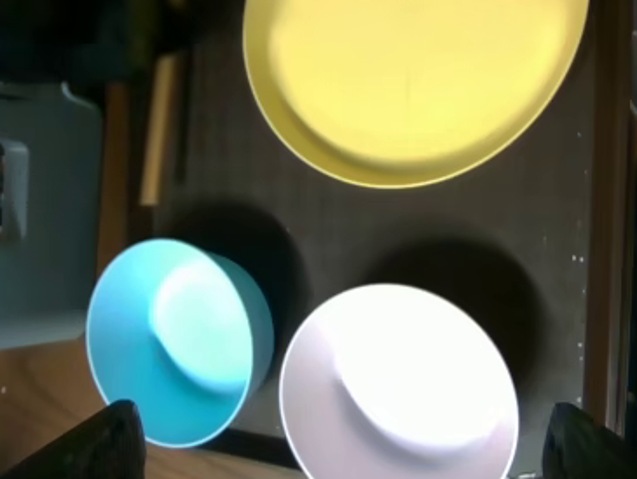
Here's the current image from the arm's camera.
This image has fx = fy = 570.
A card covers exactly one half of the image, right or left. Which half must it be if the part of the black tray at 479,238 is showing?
left
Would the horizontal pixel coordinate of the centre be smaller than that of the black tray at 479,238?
yes
